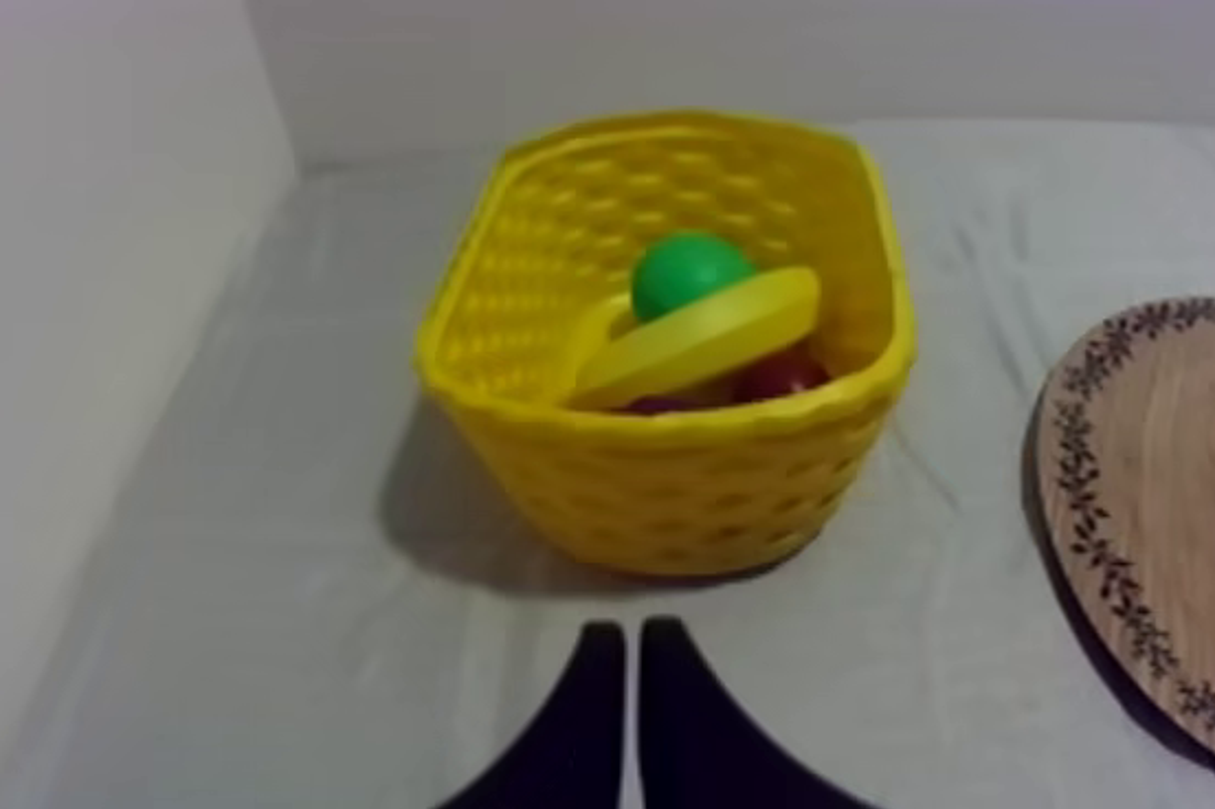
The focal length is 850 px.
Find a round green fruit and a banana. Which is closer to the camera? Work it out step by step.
Round green fruit: at (693, 275), depth ~ 40.3 cm
Banana: at (717, 337), depth ~ 36.2 cm
Comparison: 36.2 < 40.3
Closer to the camera: banana
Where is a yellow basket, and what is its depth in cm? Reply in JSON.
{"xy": [684, 475], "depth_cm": 27.7}
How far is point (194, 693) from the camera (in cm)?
33.4
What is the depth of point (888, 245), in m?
0.32
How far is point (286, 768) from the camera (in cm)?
30.4
